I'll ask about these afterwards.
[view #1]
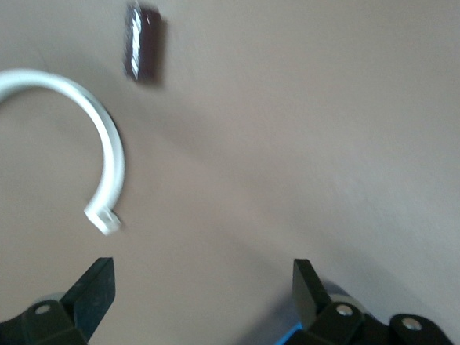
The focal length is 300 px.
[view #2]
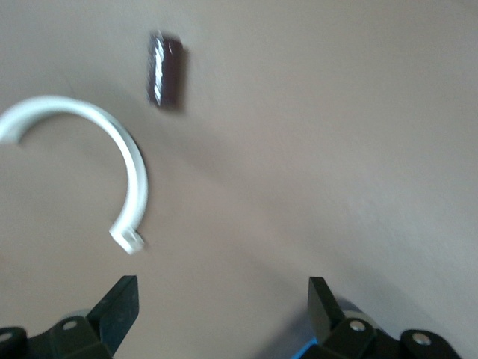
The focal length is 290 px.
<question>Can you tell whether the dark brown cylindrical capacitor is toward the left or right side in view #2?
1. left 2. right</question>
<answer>1</answer>
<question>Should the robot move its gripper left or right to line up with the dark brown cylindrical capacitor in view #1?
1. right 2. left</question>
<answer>2</answer>
